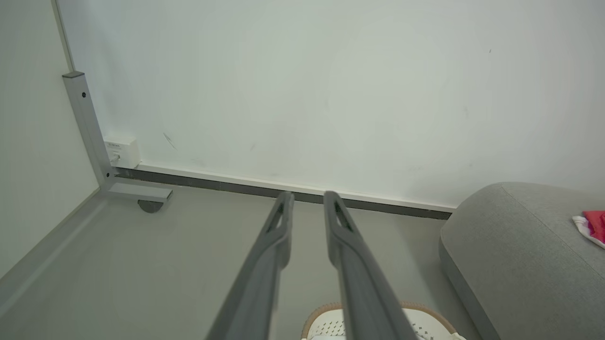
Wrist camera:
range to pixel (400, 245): 30 in
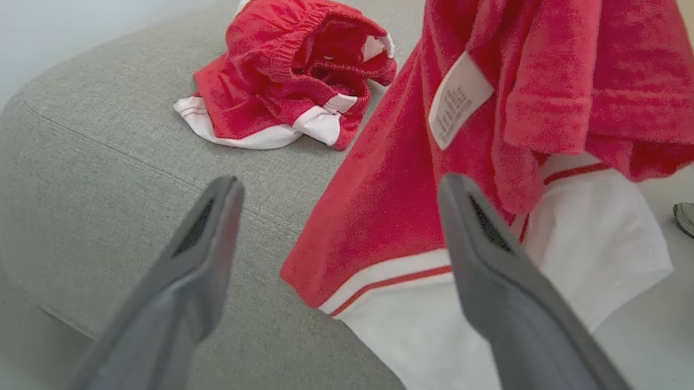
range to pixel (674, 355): 30 in
